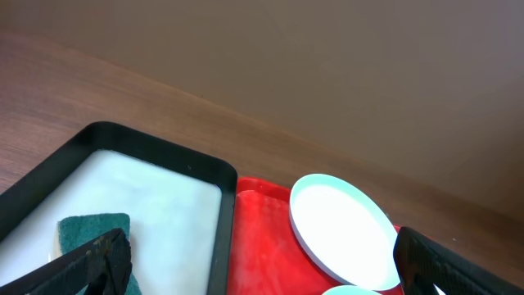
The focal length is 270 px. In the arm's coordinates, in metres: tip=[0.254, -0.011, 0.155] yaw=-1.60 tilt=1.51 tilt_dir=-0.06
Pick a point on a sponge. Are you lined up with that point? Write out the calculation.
Sponge: at (79, 229)
Where the gripper would land if it went straight down: below the picture
Offset right in the picture: about -0.102 m
Offset up in the picture: about 0.087 m
Picture right, in the arm's axes = (cos(yaw), sin(yaw)) = (cos(-1.60), sin(-1.60)) = (-0.029, -1.000)
Picture up, in the arm's axes = (-sin(yaw), cos(yaw)) = (1.000, -0.029)
Move = offset right * picture right + offset up * picture up = -0.102 * (-0.029, -1.000) + 0.087 * (1.000, -0.029) = (0.090, 0.099) m
Target = tip + move = (0.254, -0.011) + (0.090, 0.099) = (0.344, 0.088) m
Distance to move = sqrt(0.090^2 + 0.099^2) = 0.134 m
Lined up (within 0.02 m)? 0.134 >= 0.02, so no
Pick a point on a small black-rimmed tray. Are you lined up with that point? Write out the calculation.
Small black-rimmed tray: at (117, 171)
Where the gripper would land if it went straight down: below the picture
Offset right in the picture: about -0.117 m
Offset up in the picture: about 0.196 m
Picture right, in the arm's axes = (cos(yaw), sin(yaw)) = (cos(-1.60), sin(-1.60)) = (-0.029, -1.000)
Picture up, in the arm's axes = (-sin(yaw), cos(yaw)) = (1.000, -0.029)
Move = offset right * picture right + offset up * picture up = -0.117 * (-0.029, -1.000) + 0.196 * (1.000, -0.029) = (0.199, 0.111) m
Target = tip + move = (0.254, -0.011) + (0.199, 0.111) = (0.453, 0.100) m
Distance to move = sqrt(0.199^2 + 0.111^2) = 0.228 m
Lined up (within 0.02 m)? 0.228 >= 0.02, so no
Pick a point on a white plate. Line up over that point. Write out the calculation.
White plate: at (345, 230)
Where the gripper would land if it went straight down: below the picture
Offset right in the picture: about 0.208 m
Offset up in the picture: about 0.219 m
Picture right, in the arm's axes = (cos(yaw), sin(yaw)) = (cos(-1.60), sin(-1.60)) = (-0.029, -1.000)
Picture up, in the arm's axes = (-sin(yaw), cos(yaw)) = (1.000, -0.029)
Move = offset right * picture right + offset up * picture up = 0.208 * (-0.029, -1.000) + 0.219 * (1.000, -0.029) = (0.213, -0.214) m
Target = tip + move = (0.254, -0.011) + (0.213, -0.214) = (0.467, -0.225) m
Distance to move = sqrt(0.213^2 + (-0.214)^2) = 0.302 m
Already lined up (within 0.02 m)? 0.302 >= 0.02, so no
